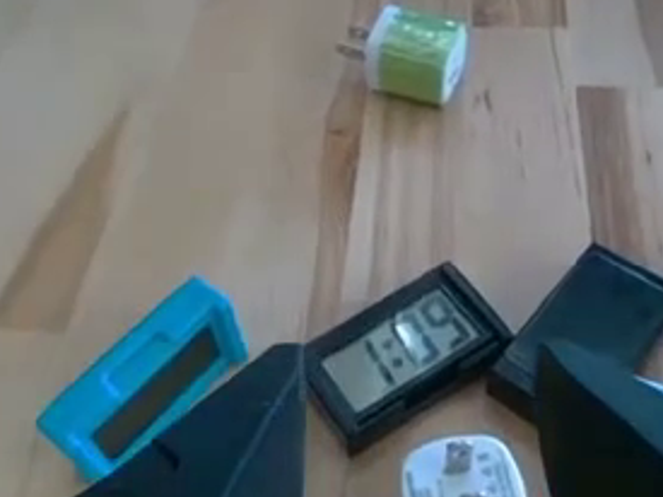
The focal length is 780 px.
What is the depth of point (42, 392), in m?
0.26
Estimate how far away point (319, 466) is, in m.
0.24
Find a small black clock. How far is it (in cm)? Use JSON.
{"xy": [406, 355], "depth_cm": 24.7}
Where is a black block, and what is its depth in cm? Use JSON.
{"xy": [599, 312], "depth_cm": 24.8}
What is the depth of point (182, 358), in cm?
23.7
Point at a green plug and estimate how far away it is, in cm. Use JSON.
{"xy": [415, 54], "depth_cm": 31.6}
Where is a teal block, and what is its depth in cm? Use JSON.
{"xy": [141, 377], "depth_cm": 22.6}
